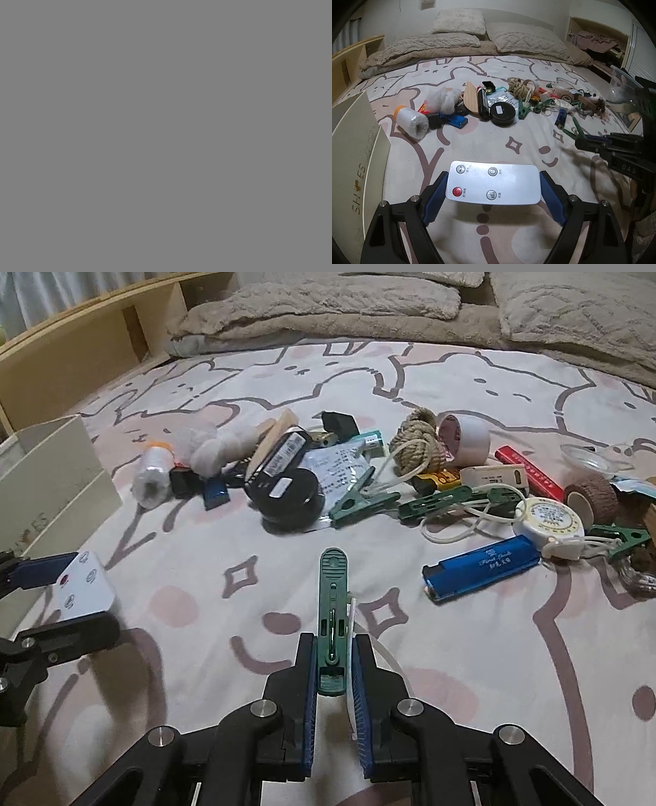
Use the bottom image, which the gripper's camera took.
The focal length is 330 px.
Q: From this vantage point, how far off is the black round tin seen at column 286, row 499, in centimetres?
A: 23.3 centimetres
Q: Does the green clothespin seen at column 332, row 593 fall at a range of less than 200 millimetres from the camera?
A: yes
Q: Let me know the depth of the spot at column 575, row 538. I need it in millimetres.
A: 165 millimetres
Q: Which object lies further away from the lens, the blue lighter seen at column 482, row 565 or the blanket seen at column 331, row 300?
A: the blanket
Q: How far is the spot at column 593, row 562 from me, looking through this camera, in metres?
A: 0.168 metres
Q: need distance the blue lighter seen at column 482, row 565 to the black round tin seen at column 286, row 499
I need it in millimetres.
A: 137 millimetres
